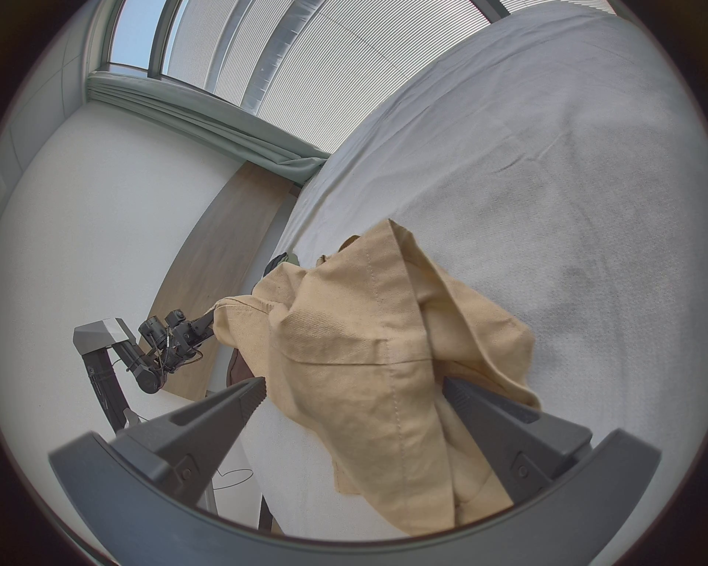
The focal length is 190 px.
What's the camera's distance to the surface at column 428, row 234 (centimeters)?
16.9 cm from the camera.
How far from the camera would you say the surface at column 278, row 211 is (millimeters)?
1191 mm, roughly.
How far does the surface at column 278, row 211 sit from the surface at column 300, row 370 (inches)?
roughly 51.3 in
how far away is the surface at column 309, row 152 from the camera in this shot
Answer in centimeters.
It's roughly 104.8 cm from the lens.
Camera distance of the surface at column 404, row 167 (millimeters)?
The surface at column 404, row 167 sits about 255 mm away.
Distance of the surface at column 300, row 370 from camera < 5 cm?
No.
